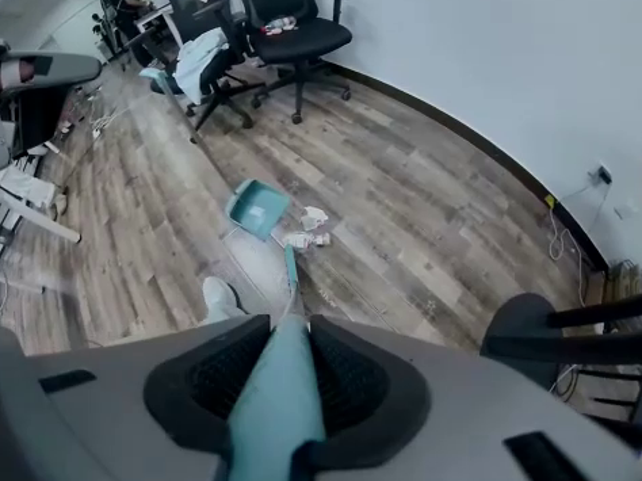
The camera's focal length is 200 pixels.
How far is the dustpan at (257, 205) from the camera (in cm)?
98.1
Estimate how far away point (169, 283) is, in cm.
89.9
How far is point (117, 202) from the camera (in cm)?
123.0
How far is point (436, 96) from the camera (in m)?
0.958
